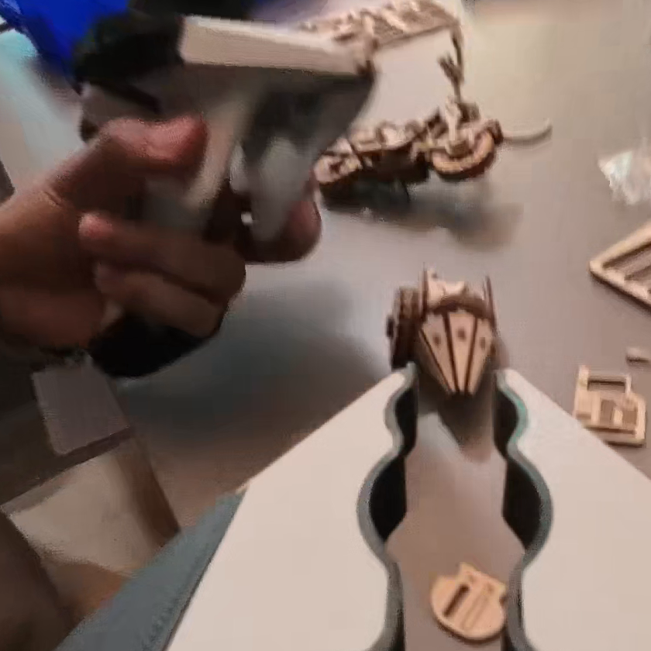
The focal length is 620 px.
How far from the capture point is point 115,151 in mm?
252

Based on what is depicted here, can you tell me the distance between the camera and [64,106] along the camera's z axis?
0.624 metres

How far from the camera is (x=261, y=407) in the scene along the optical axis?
29.3 centimetres

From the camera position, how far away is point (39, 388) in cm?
104.7

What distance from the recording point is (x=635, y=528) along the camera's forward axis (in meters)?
0.077

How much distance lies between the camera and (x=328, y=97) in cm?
22.3
